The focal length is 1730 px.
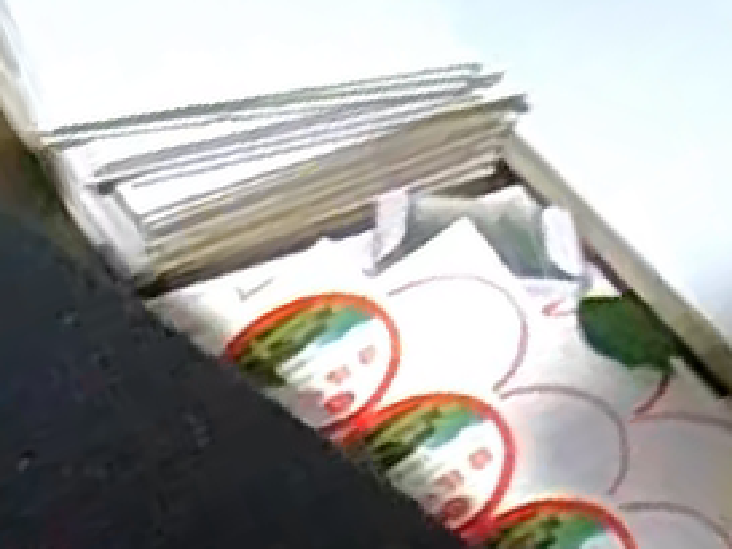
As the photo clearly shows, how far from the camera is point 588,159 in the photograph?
747 mm

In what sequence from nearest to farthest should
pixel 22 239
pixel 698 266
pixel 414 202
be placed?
pixel 22 239, pixel 414 202, pixel 698 266

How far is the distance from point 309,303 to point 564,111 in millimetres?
191

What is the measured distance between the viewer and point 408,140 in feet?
2.061

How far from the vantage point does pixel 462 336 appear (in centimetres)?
60.3

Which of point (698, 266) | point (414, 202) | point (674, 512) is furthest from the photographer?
point (698, 266)

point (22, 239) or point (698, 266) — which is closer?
point (22, 239)

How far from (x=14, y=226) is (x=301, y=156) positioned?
221 millimetres

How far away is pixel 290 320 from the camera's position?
602 millimetres

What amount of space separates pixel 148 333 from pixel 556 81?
1.305 ft

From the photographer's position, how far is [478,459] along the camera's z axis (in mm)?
579

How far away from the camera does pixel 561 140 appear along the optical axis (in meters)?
0.745

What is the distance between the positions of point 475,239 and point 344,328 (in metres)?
0.061

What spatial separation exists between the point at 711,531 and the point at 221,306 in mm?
179

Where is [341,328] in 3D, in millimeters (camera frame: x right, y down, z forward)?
(-8, 18, 600)

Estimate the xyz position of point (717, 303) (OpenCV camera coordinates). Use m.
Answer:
(0.142, 0.012, 0.718)

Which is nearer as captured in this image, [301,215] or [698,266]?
[301,215]

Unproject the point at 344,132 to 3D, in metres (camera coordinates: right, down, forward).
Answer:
(-0.008, -0.050, 0.613)

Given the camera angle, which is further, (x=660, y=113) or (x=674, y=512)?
(x=660, y=113)

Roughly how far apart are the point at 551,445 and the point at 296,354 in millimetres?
90

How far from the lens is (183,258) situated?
0.596 meters

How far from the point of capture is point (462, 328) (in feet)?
1.985

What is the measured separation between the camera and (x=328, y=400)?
0.585 meters
